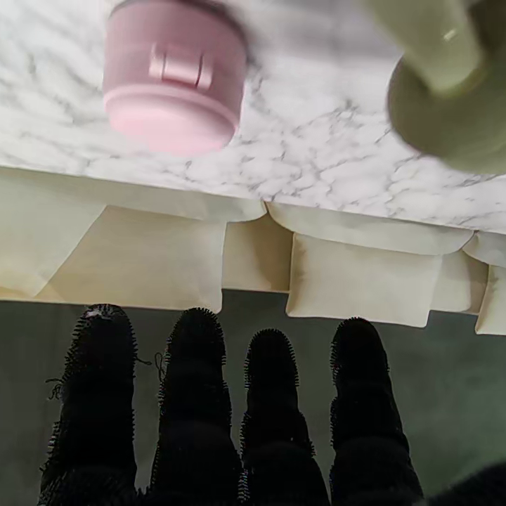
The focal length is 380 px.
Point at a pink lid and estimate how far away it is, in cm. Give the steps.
Location: (176, 48)
Edges: (105, 69), (243, 84)
Apparent size = √((243 - 105)² + (84 - 69)²) = 139 px
Real size ≈ 5.8 cm
Depth = focal length · real size / apparent size = 380 · 5.8 / 139 = 15.9 cm
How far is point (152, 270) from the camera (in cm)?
58.0
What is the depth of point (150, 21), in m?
0.153
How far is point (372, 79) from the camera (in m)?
0.202
